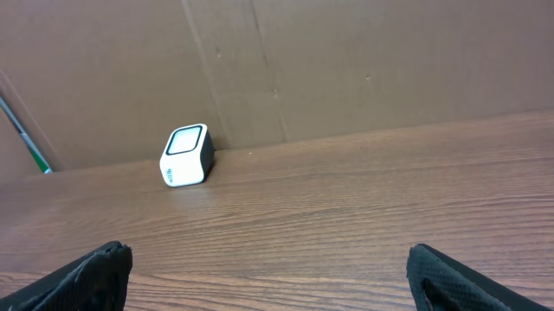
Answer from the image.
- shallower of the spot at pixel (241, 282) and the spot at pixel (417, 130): the spot at pixel (241, 282)
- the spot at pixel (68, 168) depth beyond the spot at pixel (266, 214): 0.501 meters
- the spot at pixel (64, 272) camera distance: 0.069 meters
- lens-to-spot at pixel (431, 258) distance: 0.082 meters
